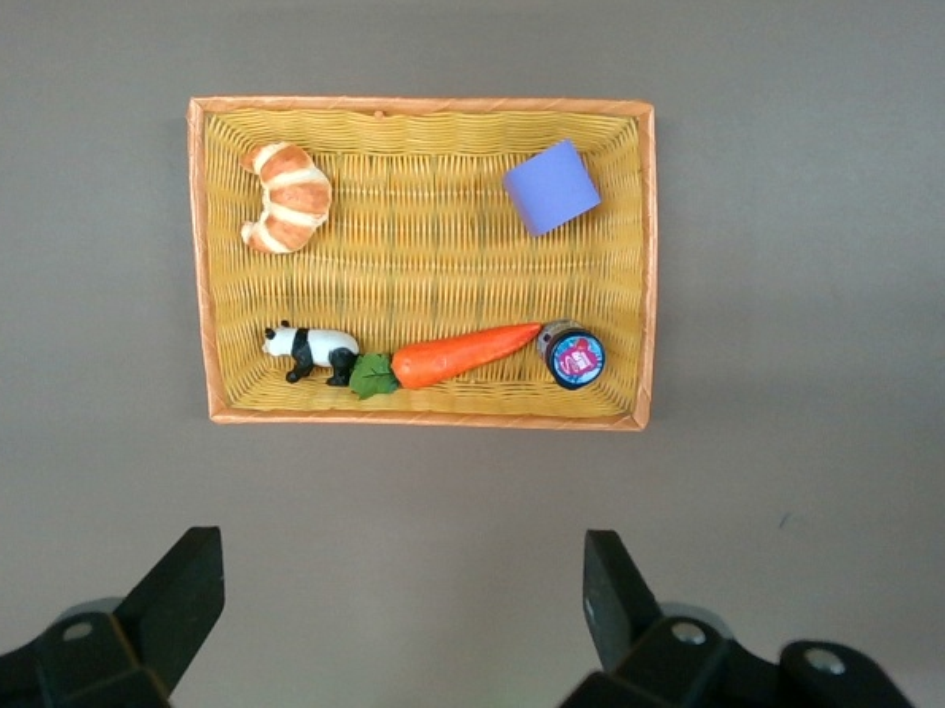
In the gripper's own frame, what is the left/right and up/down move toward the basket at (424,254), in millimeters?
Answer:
7 mm left, 100 mm up
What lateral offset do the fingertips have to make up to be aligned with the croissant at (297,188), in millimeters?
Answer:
116 mm left
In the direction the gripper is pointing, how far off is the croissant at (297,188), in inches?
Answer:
15.2 in
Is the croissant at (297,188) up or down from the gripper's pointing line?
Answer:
up
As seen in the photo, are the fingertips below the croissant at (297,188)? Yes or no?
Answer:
yes
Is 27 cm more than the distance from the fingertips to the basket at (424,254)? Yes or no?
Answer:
no
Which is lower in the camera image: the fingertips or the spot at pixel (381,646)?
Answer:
the spot at pixel (381,646)
